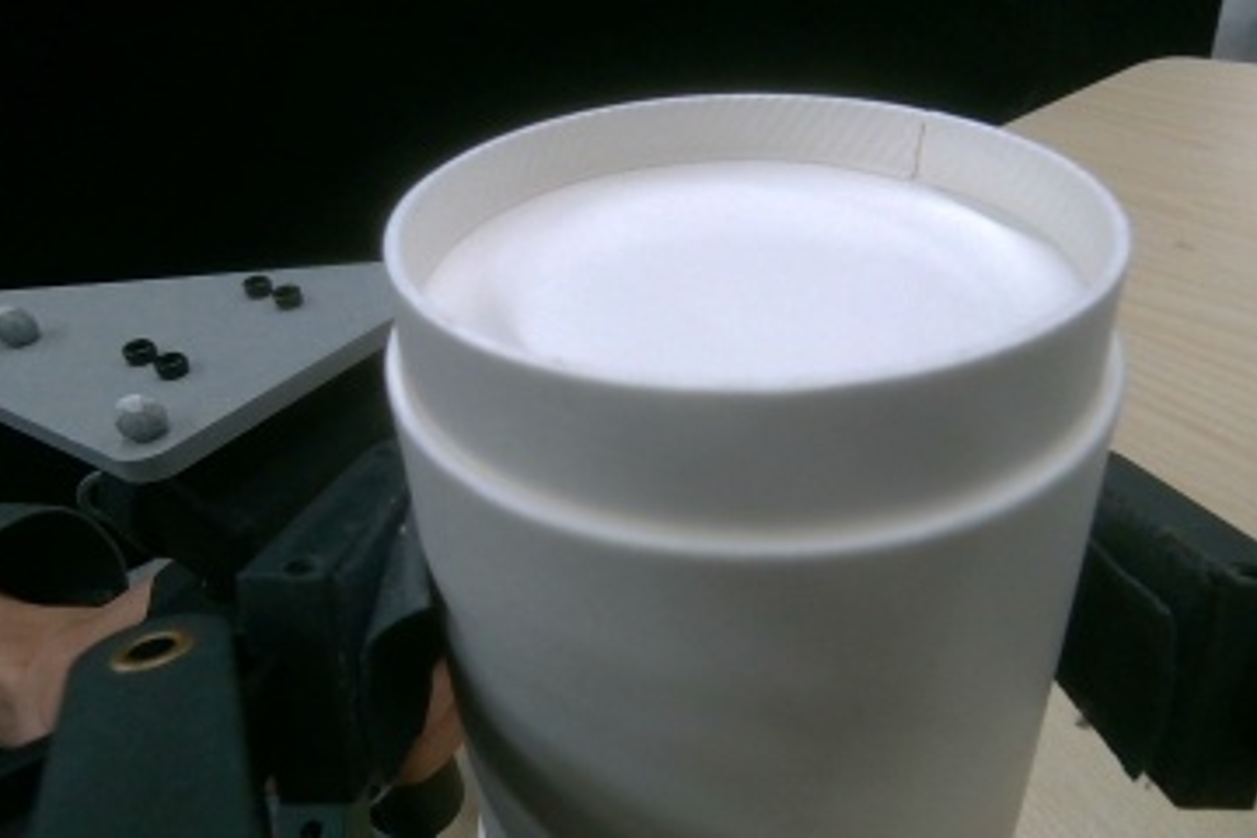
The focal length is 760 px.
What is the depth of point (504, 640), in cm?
6.1
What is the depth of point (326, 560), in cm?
6.6
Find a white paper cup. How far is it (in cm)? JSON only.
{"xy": [755, 560], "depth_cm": 4.9}
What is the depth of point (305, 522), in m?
0.073
